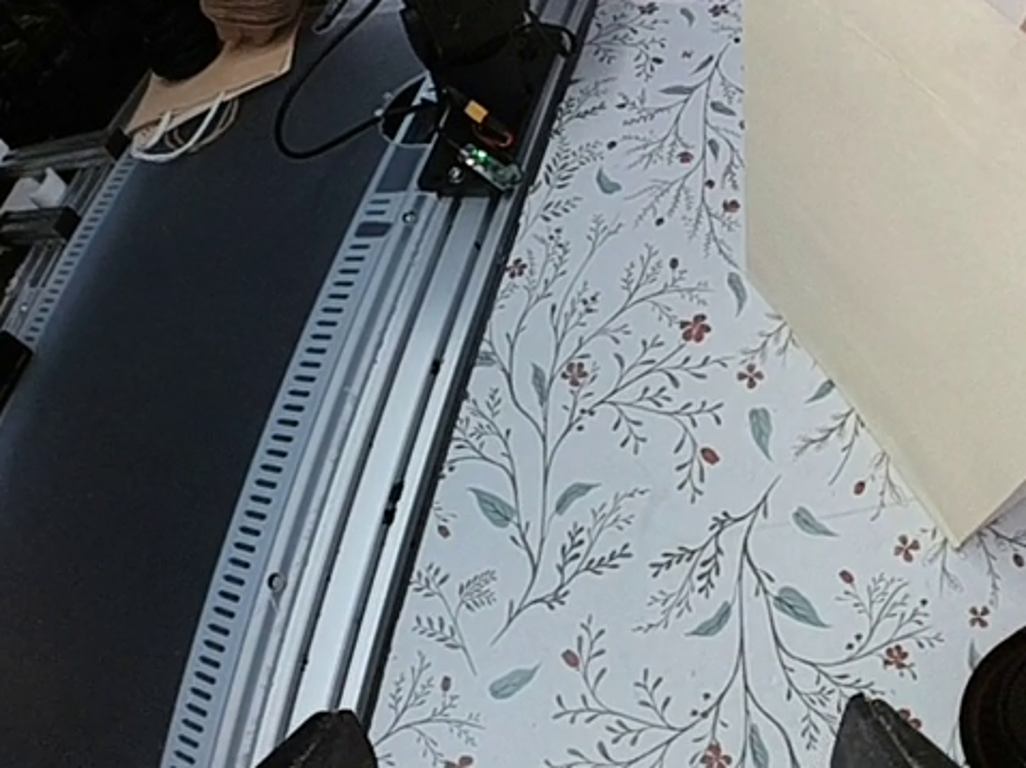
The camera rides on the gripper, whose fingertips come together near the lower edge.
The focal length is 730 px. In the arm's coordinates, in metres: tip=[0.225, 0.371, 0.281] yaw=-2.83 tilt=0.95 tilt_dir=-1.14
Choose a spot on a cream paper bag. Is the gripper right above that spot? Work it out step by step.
Cream paper bag: at (1001, 217)
Going straight down, the gripper lands at: (687, 740)
Gap right in the picture ≈ 0.118 m
Gap up in the picture ≈ 0.135 m
Picture right, in the arm's axes = (cos(yaw), sin(yaw)) = (cos(-2.83), sin(-2.83)) = (-0.952, -0.307)
Picture up, in the arm's axes = (-sin(yaw), cos(yaw)) = (0.307, -0.952)
Move = gap right · picture right + gap up · picture up = 0.118 · (-0.952, -0.307) + 0.135 · (0.307, -0.952) = (-0.071, -0.165) m
Target = tip + move = (0.225, 0.371) + (-0.071, -0.165) = (0.154, 0.206) m
Length of the move = √((-0.071)² + (-0.165)²) = 0.180 m
Lined up (within 0.02 m)? 0.180 ≥ 0.02, so no
